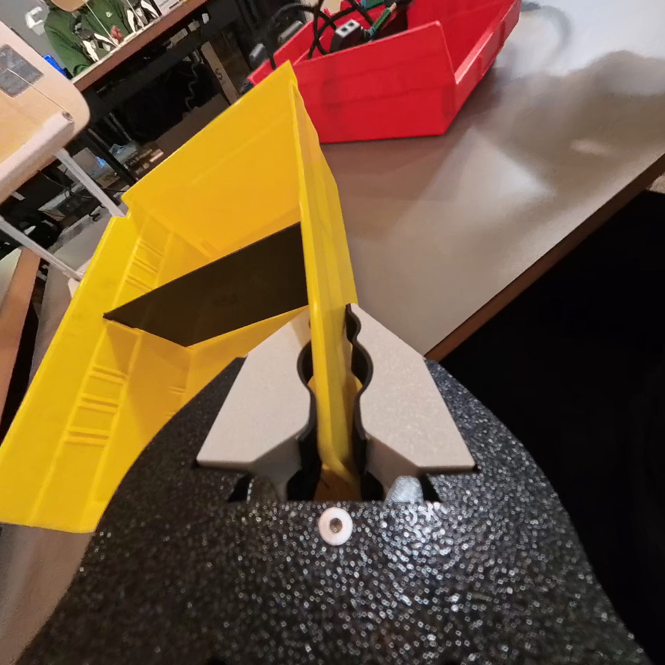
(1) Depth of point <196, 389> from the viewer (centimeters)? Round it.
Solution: Close to 26 centimeters.
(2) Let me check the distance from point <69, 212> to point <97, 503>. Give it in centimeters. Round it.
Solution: The distance is about 416 centimeters.
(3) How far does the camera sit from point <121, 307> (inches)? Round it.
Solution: Around 8 inches.
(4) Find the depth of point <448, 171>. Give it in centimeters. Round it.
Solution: 30 centimeters from the camera.
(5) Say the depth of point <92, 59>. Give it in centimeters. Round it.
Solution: I'd say 147 centimeters.
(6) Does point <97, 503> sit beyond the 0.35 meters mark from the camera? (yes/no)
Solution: no
